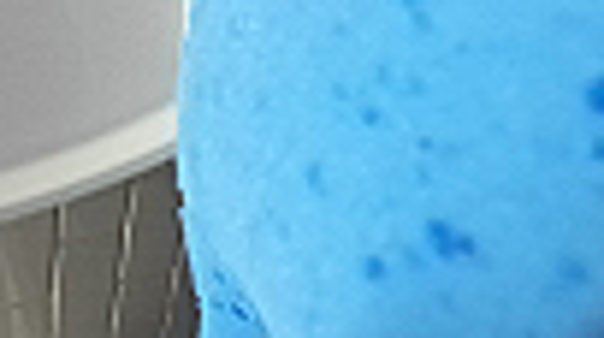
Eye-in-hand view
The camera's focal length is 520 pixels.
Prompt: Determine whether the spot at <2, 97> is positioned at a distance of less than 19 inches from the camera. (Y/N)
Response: Y

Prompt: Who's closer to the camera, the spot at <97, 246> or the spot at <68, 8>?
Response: When the spot at <97, 246> and the spot at <68, 8> are compared by distance to the camera, the closer is the spot at <68, 8>.

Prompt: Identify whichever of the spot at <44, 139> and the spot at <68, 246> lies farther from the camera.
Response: Depth comparison of the spot at <44, 139> and the spot at <68, 246>: the farther is the spot at <68, 246>.

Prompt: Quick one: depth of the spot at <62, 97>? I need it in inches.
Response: The spot at <62, 97> sits 8.5 inches from the camera.

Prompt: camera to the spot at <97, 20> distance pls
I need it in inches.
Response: The range from the camera to the spot at <97, 20> is 8.3 inches.

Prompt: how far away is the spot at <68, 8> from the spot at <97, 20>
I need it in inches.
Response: The real-world distance between the spot at <97, 20> and the spot at <68, 8> is approximately 0.5 inches.

